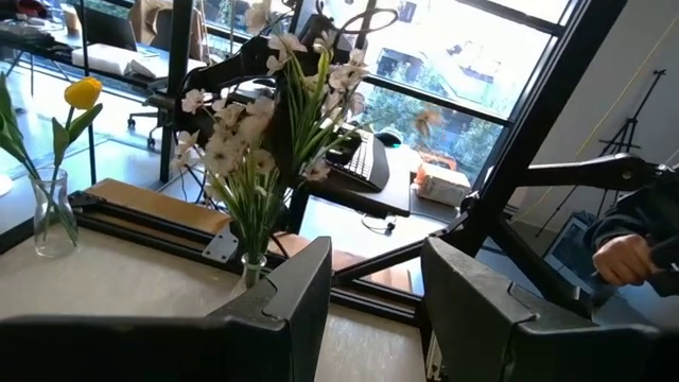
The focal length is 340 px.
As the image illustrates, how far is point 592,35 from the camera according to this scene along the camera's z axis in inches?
16.30

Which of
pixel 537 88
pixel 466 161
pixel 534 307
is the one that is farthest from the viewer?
pixel 466 161

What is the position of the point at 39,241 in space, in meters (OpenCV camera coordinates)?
(-0.499, 0.077, 0.559)

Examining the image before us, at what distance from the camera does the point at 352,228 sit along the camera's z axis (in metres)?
2.375

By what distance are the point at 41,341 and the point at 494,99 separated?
11.048 feet

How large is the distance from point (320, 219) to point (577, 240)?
5.701ft

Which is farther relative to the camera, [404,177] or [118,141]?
[118,141]

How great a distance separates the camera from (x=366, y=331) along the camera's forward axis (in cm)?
61.6

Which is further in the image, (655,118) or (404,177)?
(655,118)

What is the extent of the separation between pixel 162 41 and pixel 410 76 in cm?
198.3

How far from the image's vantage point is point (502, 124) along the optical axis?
3064mm

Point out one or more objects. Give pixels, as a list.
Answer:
- clear vase (253, 268)

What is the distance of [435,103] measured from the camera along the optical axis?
3.092m

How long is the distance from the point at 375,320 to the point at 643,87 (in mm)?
2913

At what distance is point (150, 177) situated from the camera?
7.304ft

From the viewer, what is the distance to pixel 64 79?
2.967 m

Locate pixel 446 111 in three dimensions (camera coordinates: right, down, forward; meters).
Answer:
(0.933, -0.748, 3.108)

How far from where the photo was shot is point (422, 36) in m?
2.876
